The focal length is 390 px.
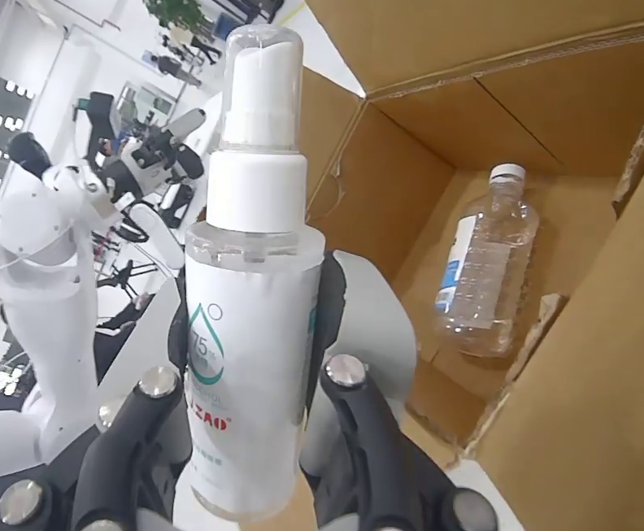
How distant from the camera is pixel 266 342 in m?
0.101

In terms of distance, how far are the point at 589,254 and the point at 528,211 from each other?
0.205 feet

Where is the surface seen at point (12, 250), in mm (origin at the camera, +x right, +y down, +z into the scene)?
(-334, -17, 370)

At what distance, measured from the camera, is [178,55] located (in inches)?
244.15

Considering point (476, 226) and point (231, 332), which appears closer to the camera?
point (231, 332)

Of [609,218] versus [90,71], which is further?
[90,71]

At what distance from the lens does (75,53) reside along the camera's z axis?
19.315 feet

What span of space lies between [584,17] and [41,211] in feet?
1.548

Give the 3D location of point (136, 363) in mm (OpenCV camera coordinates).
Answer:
(-44, 24, 86)

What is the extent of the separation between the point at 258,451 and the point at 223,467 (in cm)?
1.3

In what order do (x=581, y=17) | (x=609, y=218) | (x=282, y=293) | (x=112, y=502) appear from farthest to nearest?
(x=609, y=218), (x=581, y=17), (x=282, y=293), (x=112, y=502)

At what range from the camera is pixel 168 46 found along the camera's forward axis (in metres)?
6.108

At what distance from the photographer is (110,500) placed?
55 millimetres

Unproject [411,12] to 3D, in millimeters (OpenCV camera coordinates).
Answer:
(62, -179, 293)

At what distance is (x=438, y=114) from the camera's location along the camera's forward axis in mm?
373

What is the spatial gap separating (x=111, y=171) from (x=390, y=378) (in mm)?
457

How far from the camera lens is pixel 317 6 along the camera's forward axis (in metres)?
0.352

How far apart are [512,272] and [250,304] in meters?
0.333

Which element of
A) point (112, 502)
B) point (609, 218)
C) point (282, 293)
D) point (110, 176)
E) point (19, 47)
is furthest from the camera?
point (19, 47)

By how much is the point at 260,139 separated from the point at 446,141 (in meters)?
0.362

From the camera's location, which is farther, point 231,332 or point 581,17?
point 581,17

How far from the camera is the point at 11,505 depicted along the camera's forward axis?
0.178 feet

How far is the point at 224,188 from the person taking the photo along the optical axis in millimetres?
98
